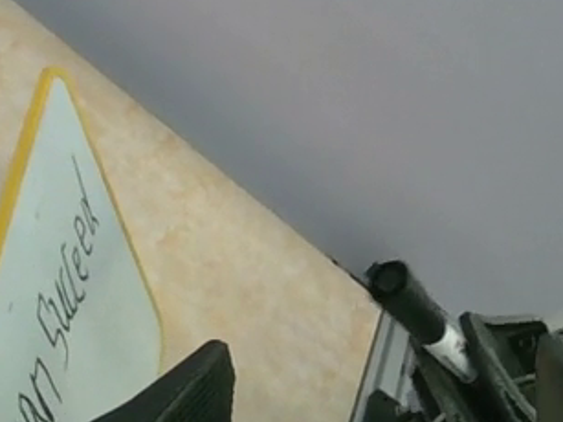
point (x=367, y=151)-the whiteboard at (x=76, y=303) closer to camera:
The whiteboard at (x=76, y=303).
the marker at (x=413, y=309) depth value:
8 inches.
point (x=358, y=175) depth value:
38 inches.
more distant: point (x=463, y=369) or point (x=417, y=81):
Point (x=417, y=81).
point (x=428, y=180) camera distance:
37 inches.
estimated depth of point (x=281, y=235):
37 inches.
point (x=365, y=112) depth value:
36 inches.
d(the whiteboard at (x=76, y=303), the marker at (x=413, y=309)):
13 inches.
